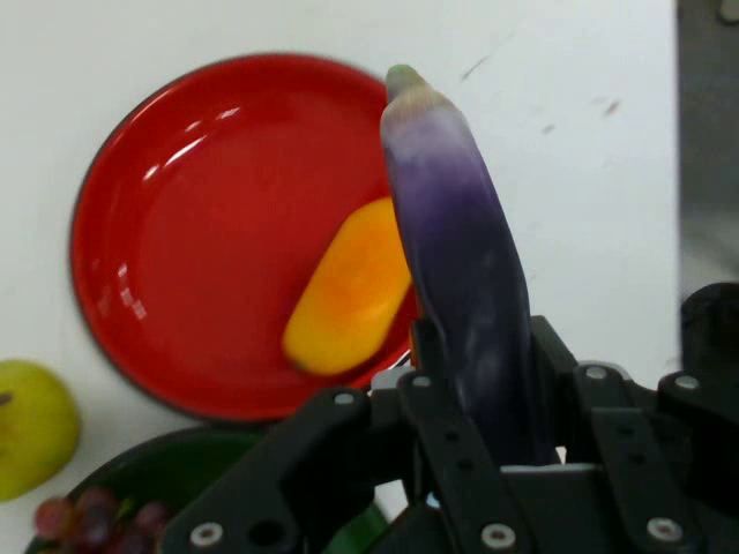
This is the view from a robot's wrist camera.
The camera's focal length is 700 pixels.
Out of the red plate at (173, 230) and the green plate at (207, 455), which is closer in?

green plate

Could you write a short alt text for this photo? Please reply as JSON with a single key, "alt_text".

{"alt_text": "A black gripper holding an eggplant beside a red plate on a white table"}

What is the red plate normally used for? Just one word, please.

Serving

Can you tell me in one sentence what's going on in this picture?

A black robotic gripper holds a purple eggplant over a white table, where a red plate with a yellow-orange fruit sits near a green dish, some grapes and a yellow-green fruit.

